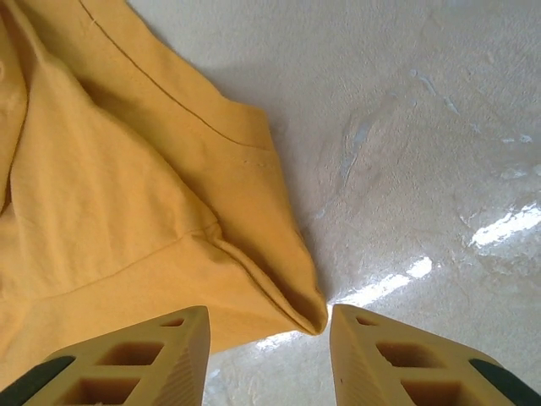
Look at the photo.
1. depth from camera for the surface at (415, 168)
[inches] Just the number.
4.9
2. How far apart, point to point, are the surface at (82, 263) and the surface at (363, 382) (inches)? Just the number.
6.5
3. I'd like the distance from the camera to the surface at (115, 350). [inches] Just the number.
2.8
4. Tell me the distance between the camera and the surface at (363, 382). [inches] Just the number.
2.5
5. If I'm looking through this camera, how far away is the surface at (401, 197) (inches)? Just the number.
5.1
